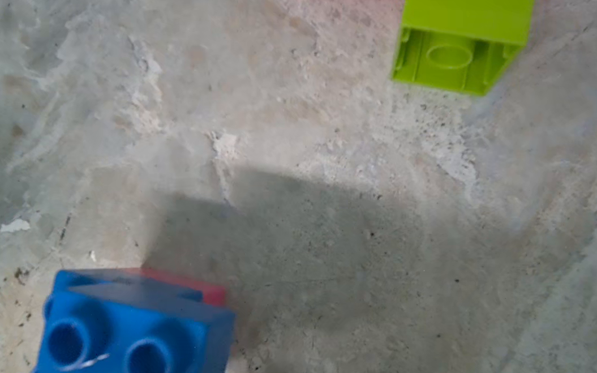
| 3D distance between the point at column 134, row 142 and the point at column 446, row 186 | 11.1 cm. |
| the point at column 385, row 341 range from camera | 12.1 cm. |
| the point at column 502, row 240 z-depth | 12.2 cm. |
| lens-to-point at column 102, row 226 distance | 13.9 cm. |
